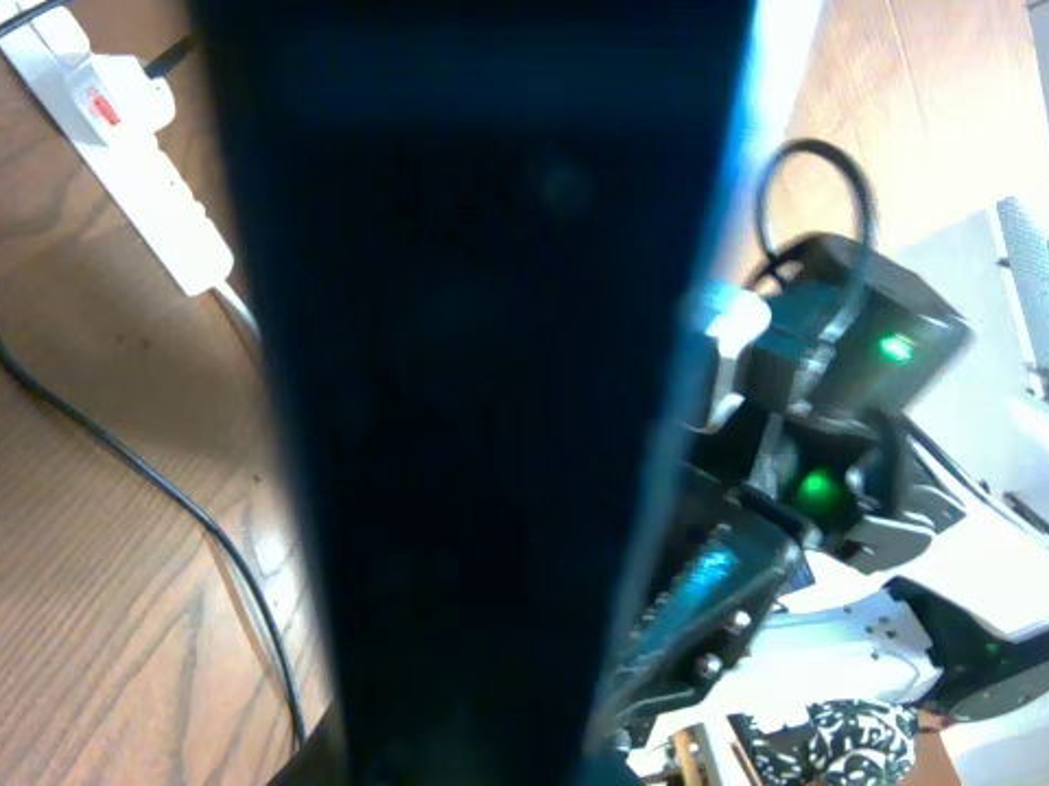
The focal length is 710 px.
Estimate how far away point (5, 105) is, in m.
0.41
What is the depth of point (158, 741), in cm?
31.2
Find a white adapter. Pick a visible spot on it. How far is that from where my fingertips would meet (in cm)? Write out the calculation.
Where the fingertips would meet: at (456, 645), depth ≈ 9.5 cm
White adapter: at (112, 108), depth ≈ 42.7 cm
Forward = object depth - fingertip depth = 42.7 - 9.5 = 33.2 cm
Right of the fingertips ≈ -21.2 cm
Down from the fingertips ≈ -20.7 cm
Straight-line distance = √(forward² + right² + down²) = √(33.2² + (-21.2)² + (-20.7)²) = 44.5 cm
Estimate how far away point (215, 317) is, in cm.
52.0
